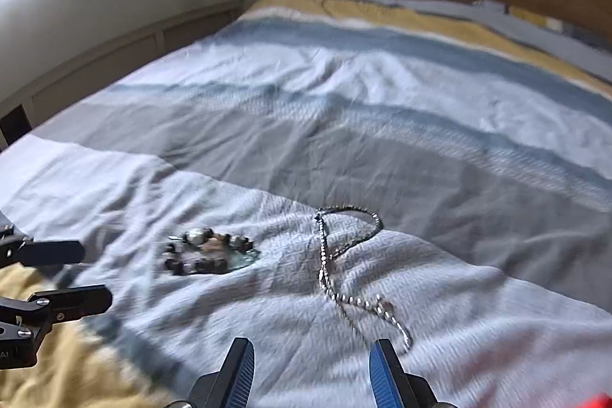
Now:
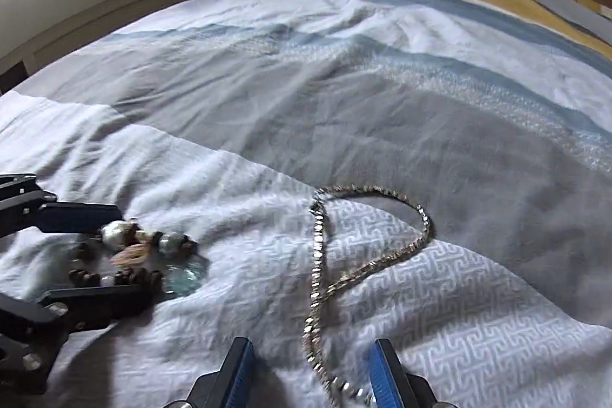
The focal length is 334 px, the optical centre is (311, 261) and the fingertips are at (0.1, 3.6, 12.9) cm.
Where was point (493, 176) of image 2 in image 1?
[420, 192]
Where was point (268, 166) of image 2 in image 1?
[287, 198]
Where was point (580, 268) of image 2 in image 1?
[476, 237]
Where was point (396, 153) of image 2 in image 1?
[360, 184]
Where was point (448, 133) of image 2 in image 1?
[392, 167]
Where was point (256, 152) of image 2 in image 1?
[278, 189]
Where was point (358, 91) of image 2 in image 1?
[335, 143]
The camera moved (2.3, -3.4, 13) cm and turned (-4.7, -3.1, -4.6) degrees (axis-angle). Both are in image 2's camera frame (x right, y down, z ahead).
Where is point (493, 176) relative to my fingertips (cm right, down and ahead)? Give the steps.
Match in image 1: (420, 192)
Lens distortion: too large to triangulate
Depth by eye: about 17.2 cm
Right of the camera: about 10.7 cm
Down from the camera: about -5.0 cm
From the fingertips = (right, down, depth) - fingertips = (10.7, -5.0, 17.2) - (0.1, 3.6, 12.9) = (10.6, -8.6, 4.3) cm
Is that point where the fingertips would close? no
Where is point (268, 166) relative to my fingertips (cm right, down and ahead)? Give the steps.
Match in image 1: (287, 198)
Lens distortion: small
With the camera's turn undone = (287, 198) rotated by (4.7, 3.1, 4.6) degrees = (311, 168)
Disparity in x = 311 - 268 = 43 px
Pixels from centre = 311 - 311 = 0 px
Depth = (focal length * move right - pixels from centre * move ahead) / disparity = (334 * 2.3 - 0 * 13) / 43 = (768.2 - 0) / 43 = 768.2 / 43 = 17.9 cm
Right of the camera: about -2.4 cm
Down from the camera: about -5.3 cm
From the fingertips = (right, down, depth) - fingertips = (-2.4, -5.3, 17.9) - (0.1, 3.6, 12.9) = (-2.5, -8.9, 5.0) cm
Is that point where the fingertips would close? no
